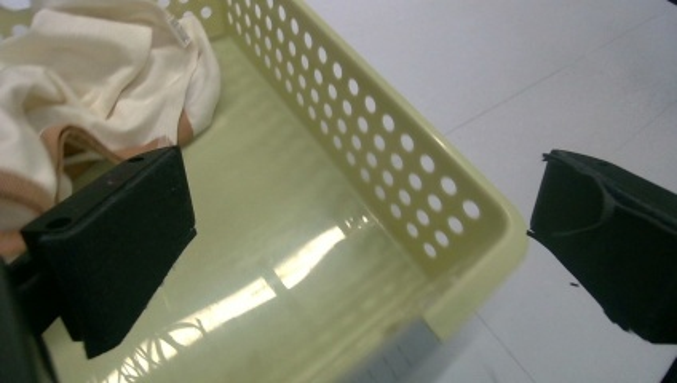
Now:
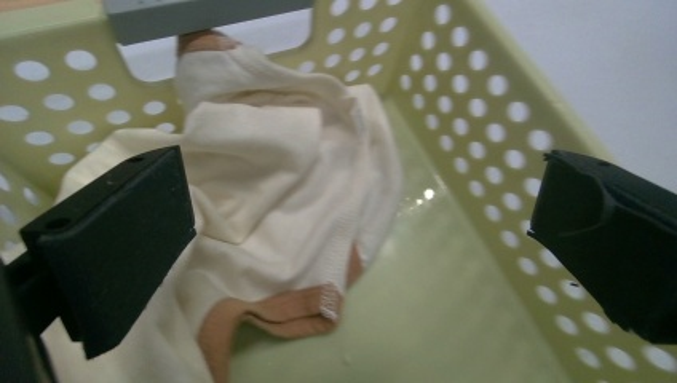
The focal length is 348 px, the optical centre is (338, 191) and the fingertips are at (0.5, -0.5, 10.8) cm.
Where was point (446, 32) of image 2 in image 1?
out of view
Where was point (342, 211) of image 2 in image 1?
[172, 90]
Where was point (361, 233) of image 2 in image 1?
[189, 106]
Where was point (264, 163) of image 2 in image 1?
[106, 60]
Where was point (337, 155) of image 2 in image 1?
[171, 62]
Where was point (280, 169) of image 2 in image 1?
[120, 66]
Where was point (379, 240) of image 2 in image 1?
[205, 111]
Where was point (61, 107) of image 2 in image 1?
out of view
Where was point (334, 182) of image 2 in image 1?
[170, 79]
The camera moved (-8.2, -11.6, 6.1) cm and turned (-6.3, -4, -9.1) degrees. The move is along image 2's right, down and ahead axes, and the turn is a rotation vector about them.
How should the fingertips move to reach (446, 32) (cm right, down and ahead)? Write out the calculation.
In image 1: out of view, so can't triangulate
Depth: about 16.6 cm
Right of the camera = (x - centre x) * depth / focal length = (446 - 338) * 16.6 / 348 = 5.2 cm
Down from the camera = (y - centre y) * depth / focal length = (32 - 191) * 16.6 / 348 = -7.6 cm
From the fingertips = (right, down, depth) - fingertips = (5.2, -7.6, 16.6) - (0.5, -0.5, 10.8) = (4.7, -7.1, 5.8) cm
Is that point where the fingertips would close? no
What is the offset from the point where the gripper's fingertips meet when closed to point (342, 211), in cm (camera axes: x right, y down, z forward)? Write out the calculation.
In image 1: (172, 90)
Lens distortion: small
Corrected for the turn = (172, 90) rotated by (6.3, 4, 9.1) degrees = (216, 27)
Parallax in y = 27 - 211 = -184 px
Pixels from centre = 27 - 191 = -164 px
Depth = (focal length * move down - pixels from centre * move ahead) / parallax = (348 * (-11.6) - (-164) * 6.1) / (-184) = (-4036.8 - (-1000.4)) / (-184) = -3036.4 / (-184) = 16.5 cm
Right of the camera = (x - centre x) * depth / focal length = (342 - 338) * 16.5 / 348 = 0.2 cm
Down from the camera = (y - centre y) * depth / focal length = (211 - 191) * 16.5 / 348 = 0.9 cm
From the fingertips = (right, down, depth) - fingertips = (0.2, 0.9, 16.5) - (0.5, -0.5, 10.8) = (-0.3, 1.4, 5.7) cm
Is that point where the fingertips would close? no
